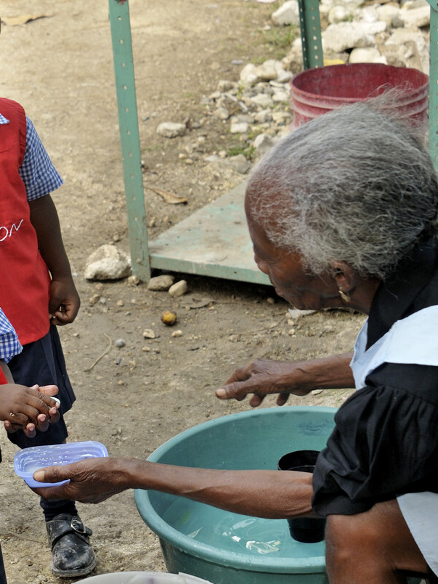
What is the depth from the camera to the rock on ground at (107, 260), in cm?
454.3
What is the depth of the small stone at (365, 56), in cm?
598.0
